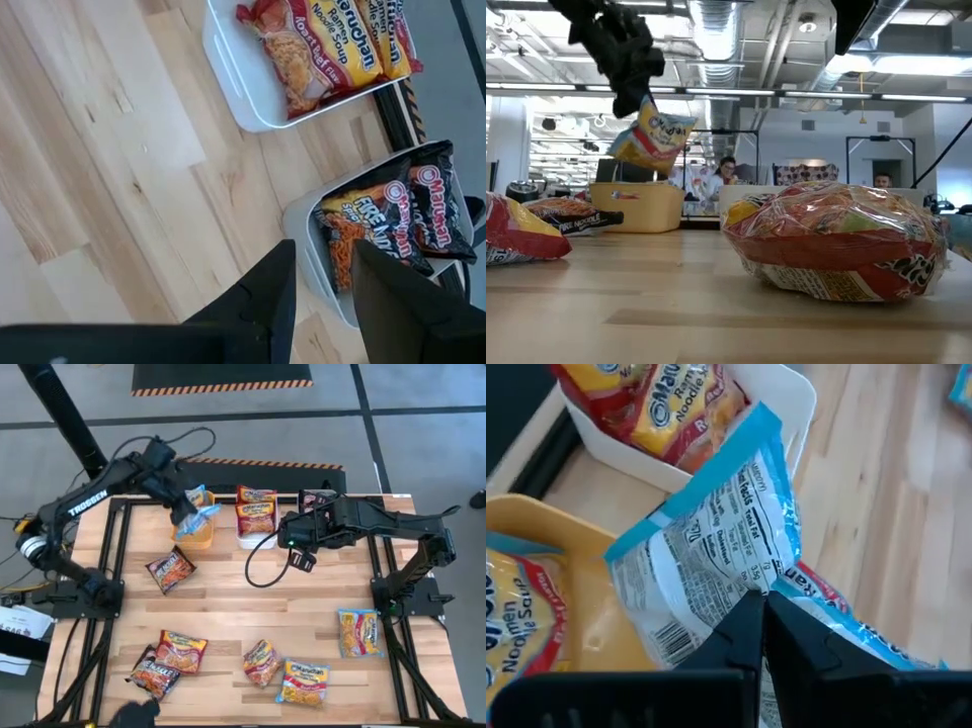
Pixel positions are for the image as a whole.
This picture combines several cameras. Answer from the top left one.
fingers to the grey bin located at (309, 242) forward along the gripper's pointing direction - 19.6 centimetres
